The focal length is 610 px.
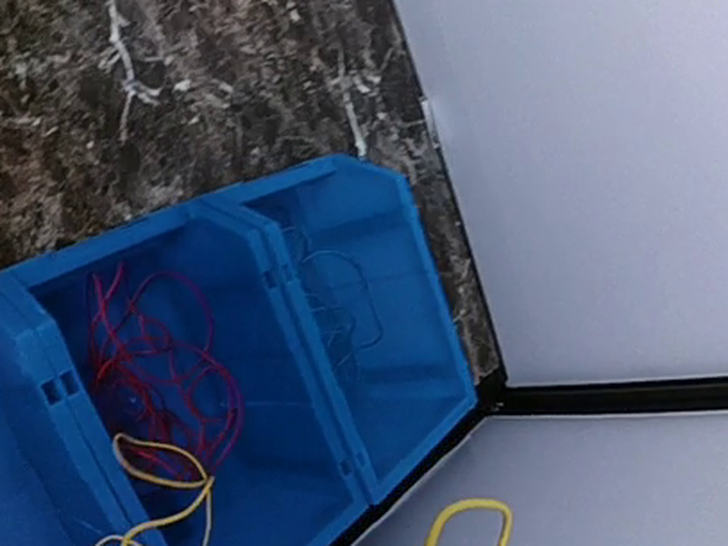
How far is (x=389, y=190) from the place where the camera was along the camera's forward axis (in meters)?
0.482

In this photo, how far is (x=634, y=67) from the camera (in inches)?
22.72

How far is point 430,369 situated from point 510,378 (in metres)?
0.318

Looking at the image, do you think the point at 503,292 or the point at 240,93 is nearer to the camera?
the point at 240,93

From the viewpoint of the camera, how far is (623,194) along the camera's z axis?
0.629m

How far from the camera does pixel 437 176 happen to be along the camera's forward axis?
2.341ft

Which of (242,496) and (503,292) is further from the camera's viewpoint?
(503,292)

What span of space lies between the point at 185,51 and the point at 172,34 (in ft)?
0.058

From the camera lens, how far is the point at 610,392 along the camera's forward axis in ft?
2.242

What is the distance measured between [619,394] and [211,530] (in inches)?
19.62

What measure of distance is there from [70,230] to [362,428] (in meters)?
0.284

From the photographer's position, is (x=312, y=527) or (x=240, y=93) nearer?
(x=312, y=527)

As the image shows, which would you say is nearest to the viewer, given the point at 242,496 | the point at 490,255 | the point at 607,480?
the point at 242,496

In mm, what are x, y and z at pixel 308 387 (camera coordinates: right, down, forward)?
(-36, 72, 384)

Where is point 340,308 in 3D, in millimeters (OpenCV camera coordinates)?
(-21, 32, 550)

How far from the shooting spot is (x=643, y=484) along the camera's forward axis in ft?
1.720

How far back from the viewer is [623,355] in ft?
2.246

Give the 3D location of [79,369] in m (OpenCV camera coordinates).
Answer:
(-0.192, 0.062, 0.380)

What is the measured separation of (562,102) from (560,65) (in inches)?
1.68

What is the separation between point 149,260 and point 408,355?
23.4cm

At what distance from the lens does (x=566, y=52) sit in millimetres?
619

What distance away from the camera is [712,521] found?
42.8 centimetres

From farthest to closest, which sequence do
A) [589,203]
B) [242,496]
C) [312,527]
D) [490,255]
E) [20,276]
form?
[490,255] → [589,203] → [242,496] → [312,527] → [20,276]
